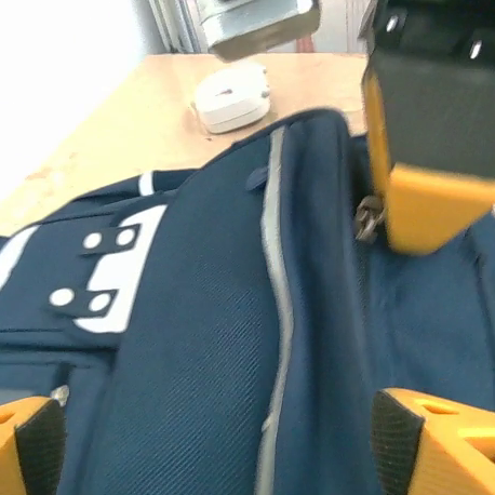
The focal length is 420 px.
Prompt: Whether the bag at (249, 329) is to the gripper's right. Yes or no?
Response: Yes.

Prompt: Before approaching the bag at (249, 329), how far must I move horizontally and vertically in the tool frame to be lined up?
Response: It's 0.7 inches right and 2.3 inches down.

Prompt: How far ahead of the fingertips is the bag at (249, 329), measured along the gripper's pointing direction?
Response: The bag at (249, 329): 4.4 inches.

